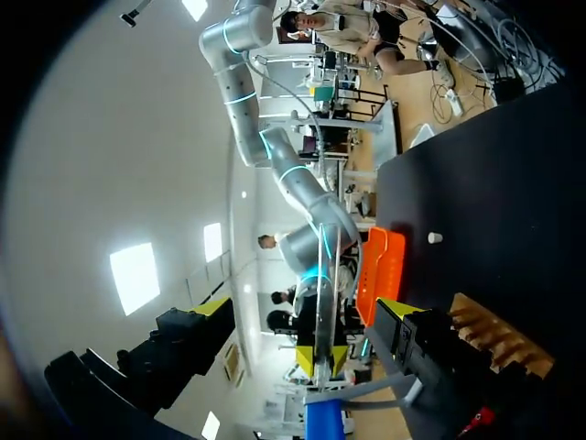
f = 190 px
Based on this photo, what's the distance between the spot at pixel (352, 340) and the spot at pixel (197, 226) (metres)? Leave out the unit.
2.517
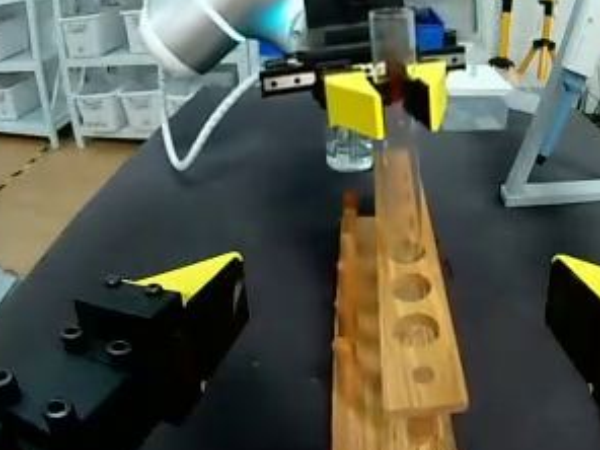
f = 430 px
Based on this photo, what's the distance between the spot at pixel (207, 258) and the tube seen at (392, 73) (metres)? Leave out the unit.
0.263
